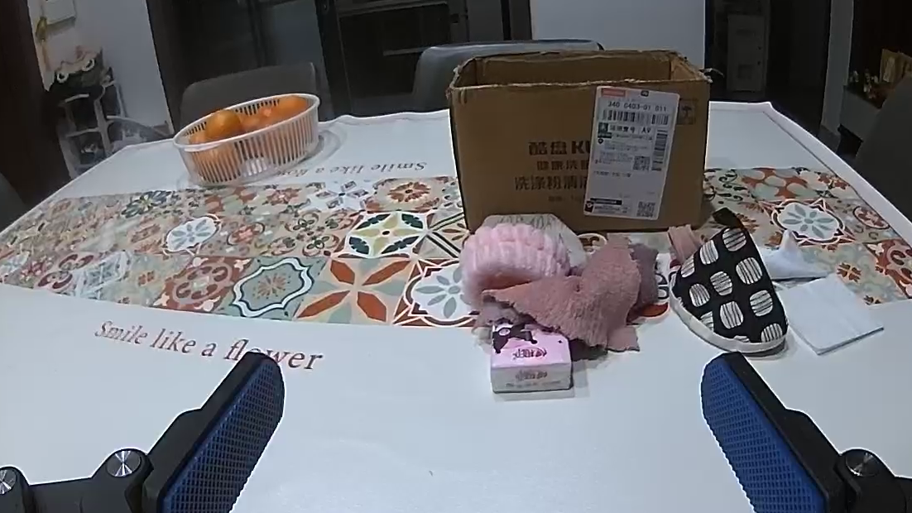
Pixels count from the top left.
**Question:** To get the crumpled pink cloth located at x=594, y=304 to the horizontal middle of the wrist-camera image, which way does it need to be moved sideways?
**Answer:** Left

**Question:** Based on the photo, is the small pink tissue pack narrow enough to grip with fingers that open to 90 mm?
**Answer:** Yes

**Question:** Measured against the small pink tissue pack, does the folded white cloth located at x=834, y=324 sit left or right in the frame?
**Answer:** Right

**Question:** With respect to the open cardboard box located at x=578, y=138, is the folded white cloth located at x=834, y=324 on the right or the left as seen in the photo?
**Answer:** Right

